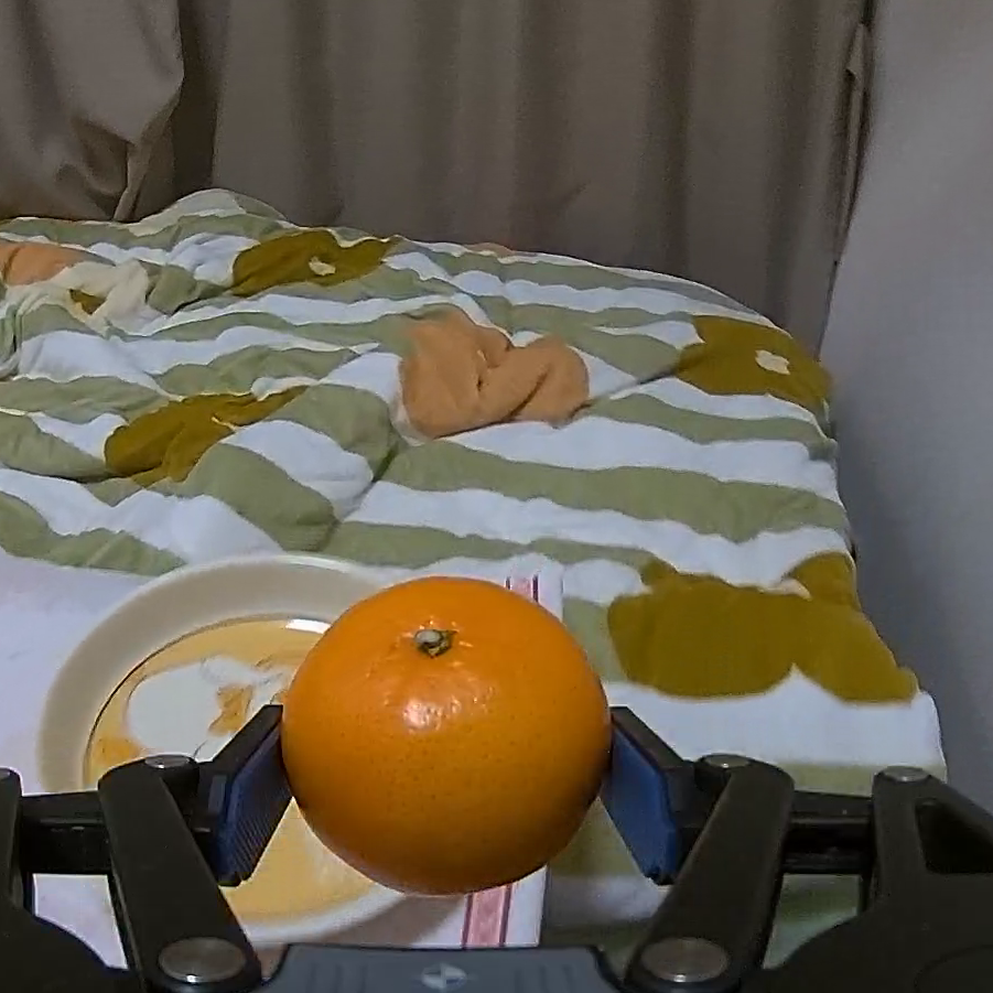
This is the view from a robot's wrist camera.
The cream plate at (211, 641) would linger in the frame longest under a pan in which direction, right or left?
Left.
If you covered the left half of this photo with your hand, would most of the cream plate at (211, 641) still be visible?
No.
